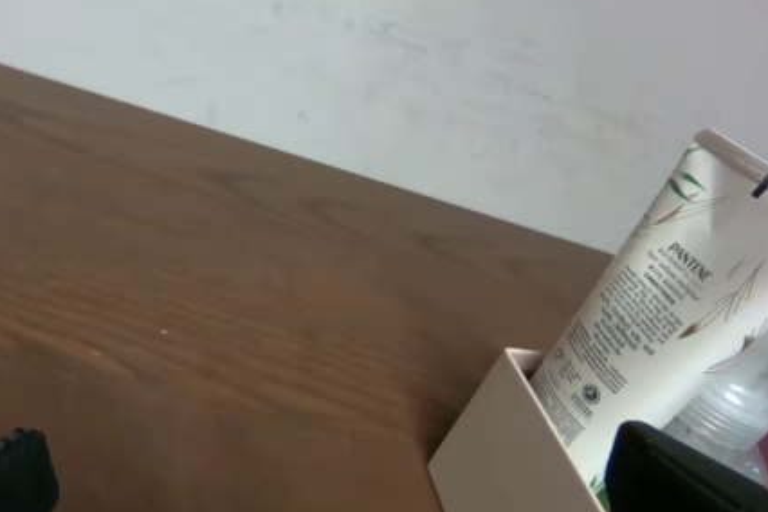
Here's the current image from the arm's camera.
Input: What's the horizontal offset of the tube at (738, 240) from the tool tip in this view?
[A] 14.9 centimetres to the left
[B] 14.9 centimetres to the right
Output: B
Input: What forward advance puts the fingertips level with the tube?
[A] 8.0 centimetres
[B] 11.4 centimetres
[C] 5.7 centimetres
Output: B
